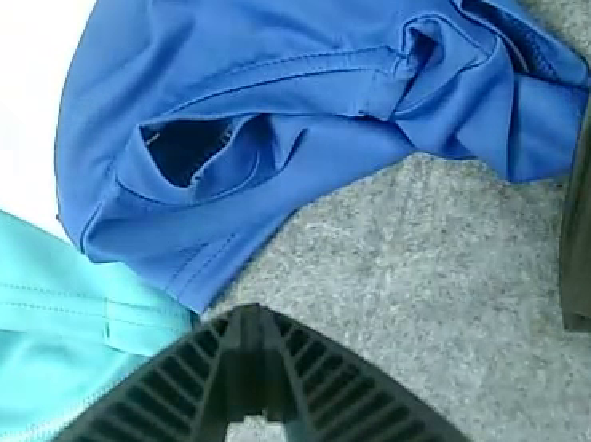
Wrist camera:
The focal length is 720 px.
(1) Pick the nearer of point 202,112 and point 184,380.
Solution: Should be point 184,380.
(2) Do you think point 435,7 or point 66,110 is closer to the camera?
Solution: Point 435,7 is closer to the camera.
(3) From this vantage point, how far off is point 288,265?
Solution: Estimated at 284 mm.
(4) What's the camera's distance to point 448,179?
Solution: Close to 275 mm.
(5) Not the pixel distance, the real one: how far is point 448,179 from point 288,265?
Solution: Estimated: 70 mm.
(6) 580 mm — is point 438,114 closer than that to the camera?
Solution: Yes.
